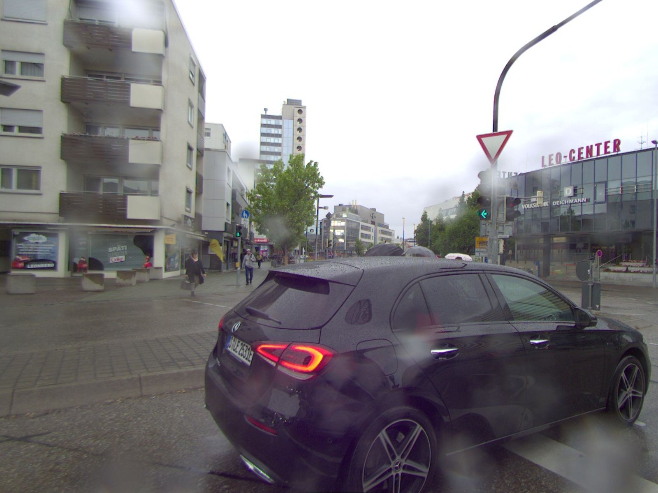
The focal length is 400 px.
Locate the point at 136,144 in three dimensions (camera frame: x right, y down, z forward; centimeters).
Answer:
(-978, -501, 2114)

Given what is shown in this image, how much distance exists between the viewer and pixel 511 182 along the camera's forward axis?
9359mm

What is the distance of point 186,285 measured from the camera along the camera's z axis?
47.9 feet

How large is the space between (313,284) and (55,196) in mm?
23443

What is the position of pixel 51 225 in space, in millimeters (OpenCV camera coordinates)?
(-13840, -1016, 20826)

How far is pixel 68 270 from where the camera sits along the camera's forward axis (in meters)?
21.7

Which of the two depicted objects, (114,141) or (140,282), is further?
(114,141)

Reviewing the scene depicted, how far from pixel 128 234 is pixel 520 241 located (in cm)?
5535

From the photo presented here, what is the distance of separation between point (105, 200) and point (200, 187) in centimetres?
1085

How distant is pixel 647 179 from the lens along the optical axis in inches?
1389

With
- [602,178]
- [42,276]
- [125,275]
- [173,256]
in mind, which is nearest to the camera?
[125,275]

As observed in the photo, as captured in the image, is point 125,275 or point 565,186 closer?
point 125,275

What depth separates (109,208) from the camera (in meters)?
20.9

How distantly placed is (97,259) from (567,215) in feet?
139

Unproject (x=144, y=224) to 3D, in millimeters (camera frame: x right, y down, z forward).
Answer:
(-9535, -1067, 21468)

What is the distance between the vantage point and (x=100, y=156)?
21.0 m

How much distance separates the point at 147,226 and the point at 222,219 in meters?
10.6

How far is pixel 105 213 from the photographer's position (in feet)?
68.8

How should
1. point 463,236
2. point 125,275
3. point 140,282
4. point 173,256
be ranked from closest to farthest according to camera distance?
point 125,275, point 140,282, point 173,256, point 463,236

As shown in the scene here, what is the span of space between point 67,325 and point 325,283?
2342cm

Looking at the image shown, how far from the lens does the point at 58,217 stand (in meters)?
21.1

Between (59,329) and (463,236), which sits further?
(463,236)

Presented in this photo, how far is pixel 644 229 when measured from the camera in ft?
133
